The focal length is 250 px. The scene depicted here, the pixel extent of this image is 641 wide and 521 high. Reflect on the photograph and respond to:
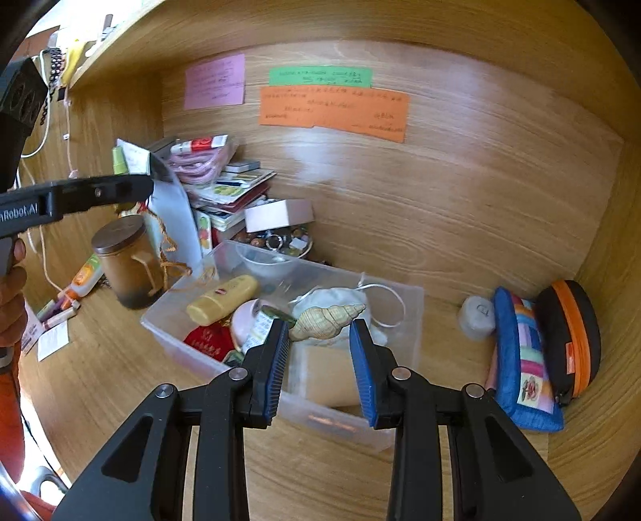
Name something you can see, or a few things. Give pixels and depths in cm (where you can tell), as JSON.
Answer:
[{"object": "yellow tube", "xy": [222, 301], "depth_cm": 26.5}, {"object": "clear plastic bin", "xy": [168, 333]}, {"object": "blue pencil case", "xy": [521, 357], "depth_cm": 18.7}, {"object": "tan spiral seashell", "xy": [326, 319], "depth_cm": 12.7}, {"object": "black-orange pouch", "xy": [569, 341]}, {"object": "brown lidded jar", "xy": [126, 261], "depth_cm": 24.6}]

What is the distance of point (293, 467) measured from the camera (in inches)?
6.57

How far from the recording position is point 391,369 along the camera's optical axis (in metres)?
0.080

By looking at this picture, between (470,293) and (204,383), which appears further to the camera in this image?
(470,293)

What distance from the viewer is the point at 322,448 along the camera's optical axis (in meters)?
0.184

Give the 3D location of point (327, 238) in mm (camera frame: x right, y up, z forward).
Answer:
(16, 44, 377)

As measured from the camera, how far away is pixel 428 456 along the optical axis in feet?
0.139

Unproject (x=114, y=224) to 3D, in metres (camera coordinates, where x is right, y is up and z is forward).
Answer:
(-0.290, 0.061, 0.264)

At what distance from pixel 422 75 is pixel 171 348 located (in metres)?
0.392

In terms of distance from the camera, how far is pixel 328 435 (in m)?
0.193

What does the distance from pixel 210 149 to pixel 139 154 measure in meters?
0.110

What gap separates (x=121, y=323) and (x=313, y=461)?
0.308 m

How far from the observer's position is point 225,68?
275 mm

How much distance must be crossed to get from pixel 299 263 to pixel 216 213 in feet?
0.463

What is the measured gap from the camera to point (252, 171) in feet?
1.100

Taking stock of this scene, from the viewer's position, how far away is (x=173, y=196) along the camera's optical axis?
29.0 cm

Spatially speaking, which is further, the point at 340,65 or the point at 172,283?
the point at 172,283

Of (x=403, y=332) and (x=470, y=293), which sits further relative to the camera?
(x=470, y=293)
